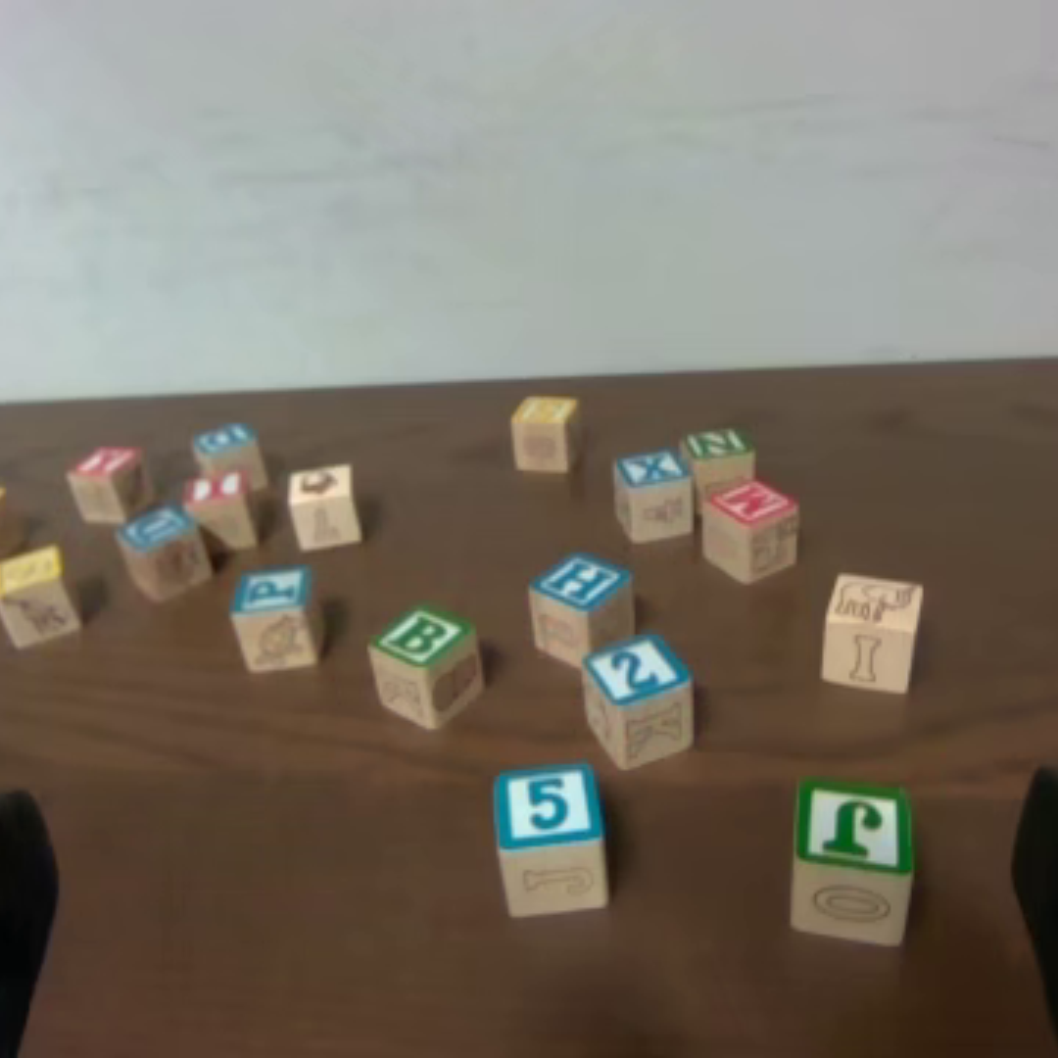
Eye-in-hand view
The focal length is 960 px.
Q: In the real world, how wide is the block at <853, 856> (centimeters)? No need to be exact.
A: 3 centimeters.
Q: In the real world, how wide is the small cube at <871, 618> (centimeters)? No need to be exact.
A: 3 centimeters.
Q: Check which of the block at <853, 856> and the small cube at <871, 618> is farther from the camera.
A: The small cube.
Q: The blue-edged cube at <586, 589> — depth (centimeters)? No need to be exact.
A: 36 centimeters.
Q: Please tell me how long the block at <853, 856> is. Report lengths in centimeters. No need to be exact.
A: 4 centimeters.
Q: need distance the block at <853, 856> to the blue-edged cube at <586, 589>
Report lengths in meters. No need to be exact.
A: 0.14 meters.
